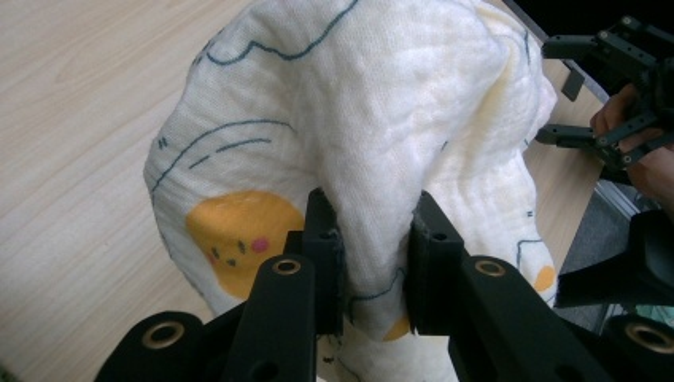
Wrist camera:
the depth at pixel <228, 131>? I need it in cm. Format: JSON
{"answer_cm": 9.4}
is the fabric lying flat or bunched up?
bunched up
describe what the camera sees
A black gripper is pinching a white patterned cloth over a light wood surface, with a hand and another black gripper-like device at the right.
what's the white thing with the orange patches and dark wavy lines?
a piece of soft cloth
